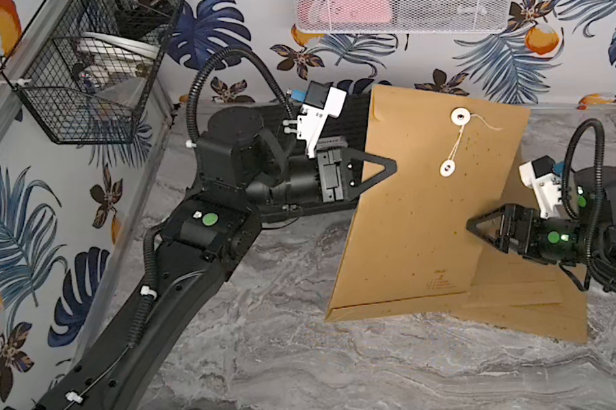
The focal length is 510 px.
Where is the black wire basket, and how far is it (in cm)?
(85, 72), 85.1 cm
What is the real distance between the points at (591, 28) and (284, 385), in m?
0.937
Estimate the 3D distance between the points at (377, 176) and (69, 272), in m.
0.641
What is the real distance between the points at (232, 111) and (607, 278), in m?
0.457
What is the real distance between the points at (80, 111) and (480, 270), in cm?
70.1
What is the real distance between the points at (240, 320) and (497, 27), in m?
0.704
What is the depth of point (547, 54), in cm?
116.0
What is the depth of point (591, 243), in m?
0.607
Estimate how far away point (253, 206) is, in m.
0.560
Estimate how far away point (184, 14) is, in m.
1.072
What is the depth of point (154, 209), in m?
1.068
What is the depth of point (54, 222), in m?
0.862
